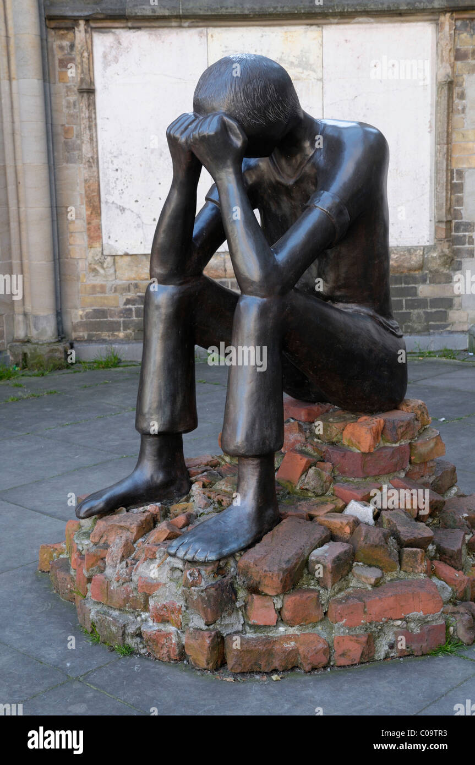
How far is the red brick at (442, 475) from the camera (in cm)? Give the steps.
Opposite edges: (449, 462), (440, 495)
True size ≈ 13.3 cm
Apparent size = √((449 - 440)² + (495 - 462)²) = 34 px
Focal length ≈ 860 px
Distance from the camera = focal length × true size / apparent size = 860 × 13.3 / 34 = 336.4 cm
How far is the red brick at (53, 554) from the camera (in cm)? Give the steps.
Opposite edges: (48, 544), (48, 572)
True size ≈ 10.6 cm
Apparent size = 572 - 544 = 28 px
Distance from the camera = focal length × true size / apparent size = 860 × 10.6 / 28 = 325.6 cm
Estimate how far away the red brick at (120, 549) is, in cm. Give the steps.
Opposite edges: (105, 563), (131, 541)
True size ≈ 11.4 cm
Apparent size = √((131 - 105)² + (563 - 541)²) = 34 px
Distance from the camera = focal length × true size / apparent size = 860 × 11.4 / 34 = 288.4 cm
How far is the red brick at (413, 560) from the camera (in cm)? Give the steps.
Opposite edges: (399, 560), (427, 560)
True size ≈ 8.7 cm
Apparent size = 427 - 399 = 28 px
Distance from the camera = focal length × true size / apparent size = 860 × 8.7 / 28 = 267.2 cm
